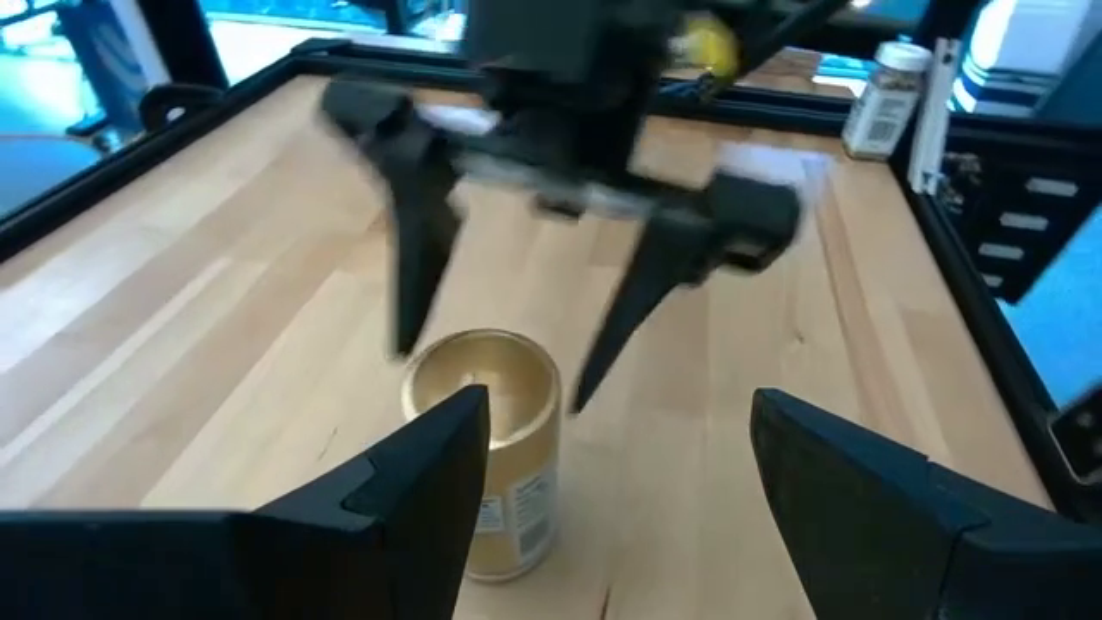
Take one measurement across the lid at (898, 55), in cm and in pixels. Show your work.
Real size ≈ 4.9 cm
Endpoints: (876, 52), (929, 61)
Size in pixels = √((929 − 876)² + (61 − 52)²) = 54 px
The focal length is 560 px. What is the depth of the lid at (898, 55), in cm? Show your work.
Distance from the camera = focal length × real size ÷ size in pixels = 560 × 4.9 ÷ 54 = 50.8 cm
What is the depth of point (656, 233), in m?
0.199
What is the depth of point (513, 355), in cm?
22.0
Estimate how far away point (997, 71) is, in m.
2.420
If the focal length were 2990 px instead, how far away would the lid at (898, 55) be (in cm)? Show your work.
Distance from the camera = focal length × real size ÷ size in pixels = 2990 × 4.9 ÷ 54 = 271.3 cm
